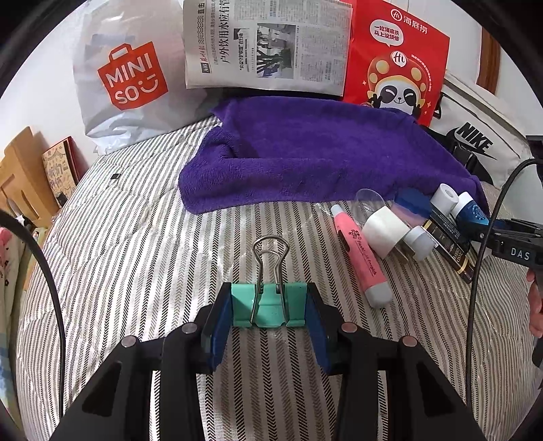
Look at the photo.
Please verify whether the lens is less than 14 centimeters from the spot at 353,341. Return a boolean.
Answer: true
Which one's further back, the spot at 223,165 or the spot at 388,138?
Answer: the spot at 388,138
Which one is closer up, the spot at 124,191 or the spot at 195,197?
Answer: the spot at 195,197
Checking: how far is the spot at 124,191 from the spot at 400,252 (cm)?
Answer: 28.3 centimeters
